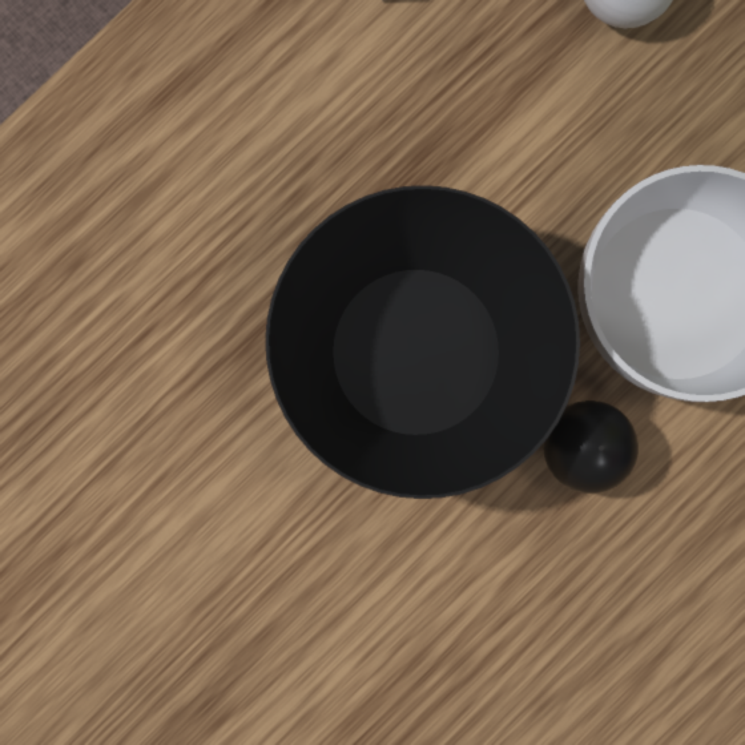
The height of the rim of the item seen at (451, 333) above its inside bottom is 6.0 centimetres.
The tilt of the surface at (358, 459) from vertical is 20 degrees.
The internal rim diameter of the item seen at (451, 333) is 11.8 centimetres.
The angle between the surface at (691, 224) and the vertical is 90 degrees.
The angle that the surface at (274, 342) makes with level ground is 76 degrees.
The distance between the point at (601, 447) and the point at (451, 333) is 8.5 centimetres.
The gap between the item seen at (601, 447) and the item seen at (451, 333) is 1.6 centimetres.
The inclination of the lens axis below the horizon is 87 degrees.
